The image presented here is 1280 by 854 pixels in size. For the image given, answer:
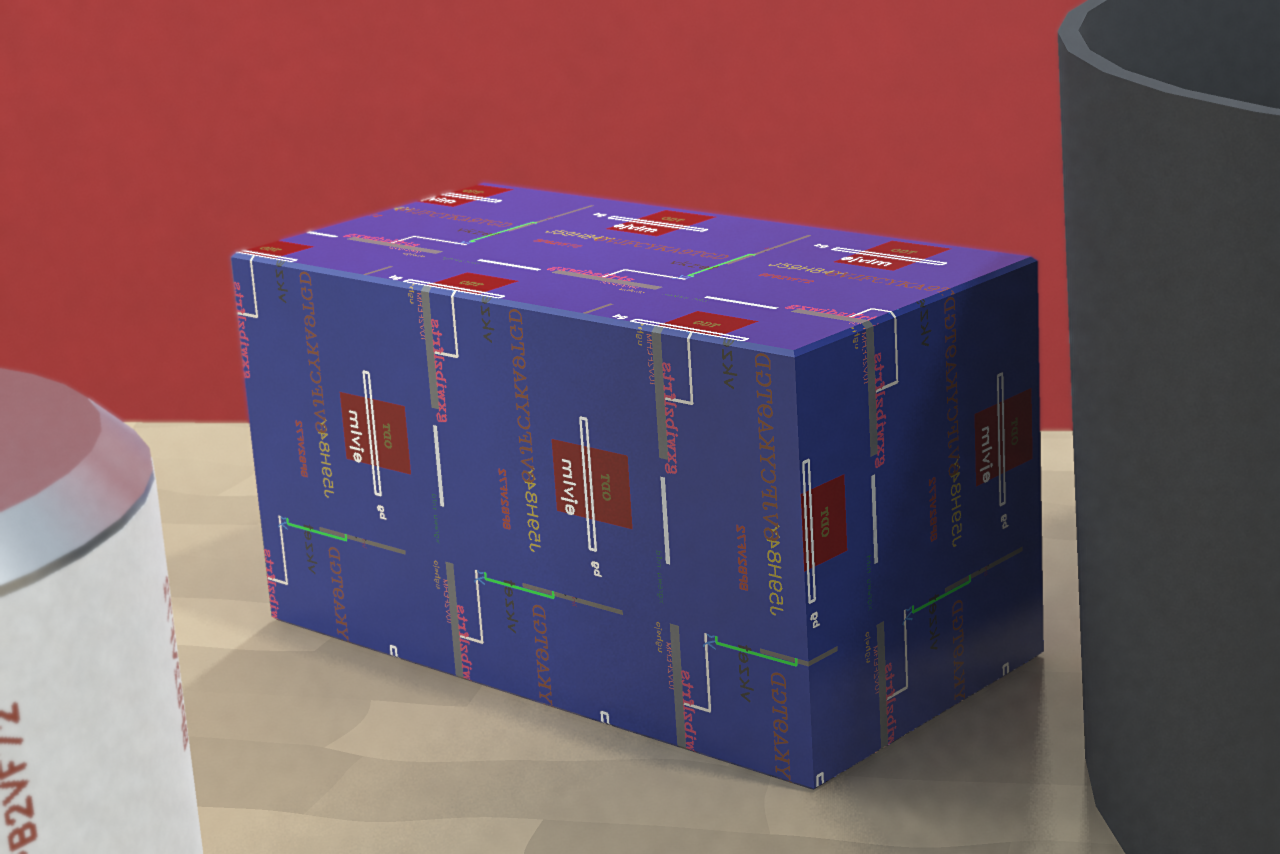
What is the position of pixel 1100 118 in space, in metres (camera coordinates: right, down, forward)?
(0.061, -0.041, 0.335)

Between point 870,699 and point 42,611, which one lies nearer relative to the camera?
point 42,611

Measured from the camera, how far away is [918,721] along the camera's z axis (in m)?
0.412

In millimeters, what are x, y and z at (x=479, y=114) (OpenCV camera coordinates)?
(-178, -346, 2798)

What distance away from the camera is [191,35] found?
281.1cm

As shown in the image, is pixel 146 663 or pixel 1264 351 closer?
pixel 146 663

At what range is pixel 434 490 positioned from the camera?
1.425 feet

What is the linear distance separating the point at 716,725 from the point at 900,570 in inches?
1.51

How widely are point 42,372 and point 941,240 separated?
3.468 feet

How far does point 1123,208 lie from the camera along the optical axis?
1.089 ft

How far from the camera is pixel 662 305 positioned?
0.401 m

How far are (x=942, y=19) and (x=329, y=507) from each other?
232.4 cm

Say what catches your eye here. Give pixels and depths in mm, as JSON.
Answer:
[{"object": "box", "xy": [654, 463], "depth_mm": 397}]

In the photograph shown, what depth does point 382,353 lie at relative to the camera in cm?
43.4

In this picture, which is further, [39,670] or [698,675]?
[698,675]

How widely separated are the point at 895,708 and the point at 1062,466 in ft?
0.461

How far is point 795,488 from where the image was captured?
378 millimetres

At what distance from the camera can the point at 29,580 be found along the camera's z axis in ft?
0.658
